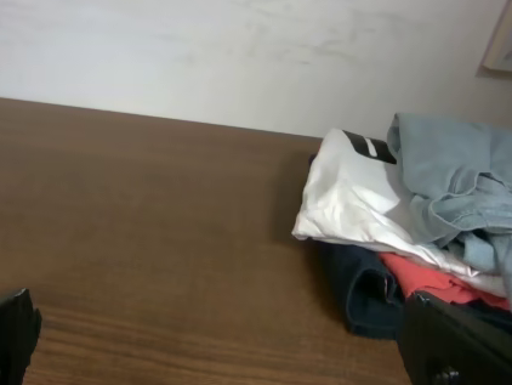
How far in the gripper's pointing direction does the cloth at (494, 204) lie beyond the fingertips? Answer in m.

0.18 meters.

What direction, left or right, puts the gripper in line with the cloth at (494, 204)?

Right.

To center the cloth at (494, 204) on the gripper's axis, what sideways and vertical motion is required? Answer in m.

Right by 0.20 meters, then down by 0.08 meters.

